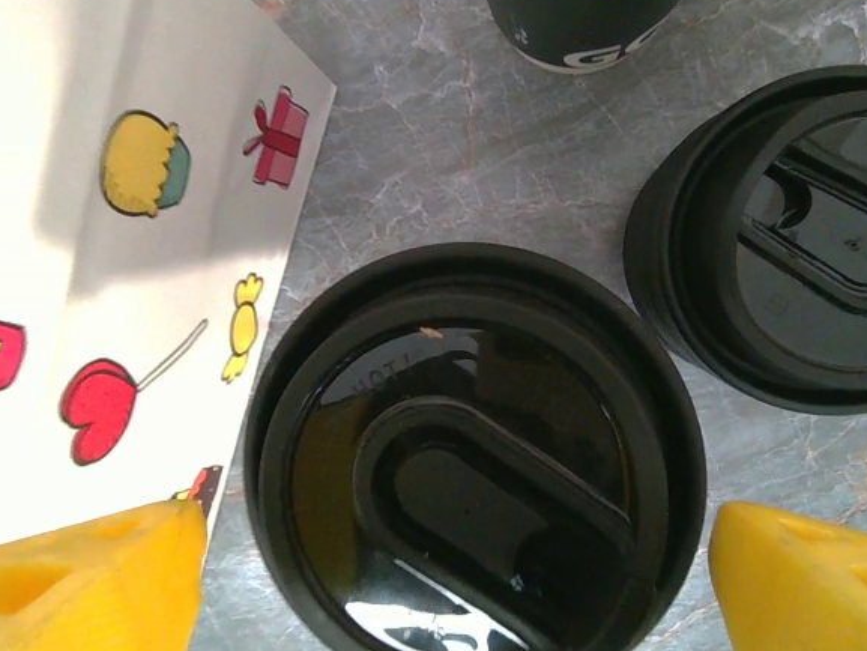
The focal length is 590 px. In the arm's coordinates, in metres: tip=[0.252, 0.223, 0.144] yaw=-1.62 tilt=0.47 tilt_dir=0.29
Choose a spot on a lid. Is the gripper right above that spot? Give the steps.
Lid: at (474, 502)
Spot straight below the gripper: (472, 504)
Offset right in the image ≈ 0.000 m
Offset up in the image ≈ 0.000 m
Image right, in the arm's axes = (cos(yaw), sin(yaw)) = (cos(-1.62), sin(-1.62)) = (-0.049, -0.999)
Image up, in the arm's axes = (-sin(yaw), cos(yaw)) = (0.999, -0.049)
Move = offset right × image right + offset up × image up = 0.000 × (-0.049, -0.999) + 0.000 × (0.999, -0.049) = (0.000, 0.000) m
New position = tip + move = (0.252, 0.223) + (0.000, 0.000) = (0.252, 0.223) m
Length of the move = √(0.000² + 0.000²) = 0.000 m
Lined up (within 0.02 m)? 0.000 < 0.02, so yes
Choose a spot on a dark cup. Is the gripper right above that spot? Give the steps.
Dark cup: at (574, 12)
Spot straight below the gripper: (472, 504)
Offset right in the image ≈ 0.020 m
Offset up in the image ≈ 0.111 m
Image right, in the arm's axes = (cos(yaw), sin(yaw)) = (cos(-1.62), sin(-1.62)) = (-0.049, -0.999)
Image up, in the arm's axes = (-sin(yaw), cos(yaw)) = (0.999, -0.049)
Move = offset right × image right + offset up × image up = 0.020 × (-0.049, -0.999) + 0.111 × (0.999, -0.049) = (0.110, -0.025) m
New position = tip + move = (0.252, 0.223) + (0.110, -0.025) = (0.362, 0.198) m
Length of the move = √(0.110² + (-0.025)²) = 0.113 m
Lined up (within 0.02 m)? 0.113 ≥ 0.02, so no
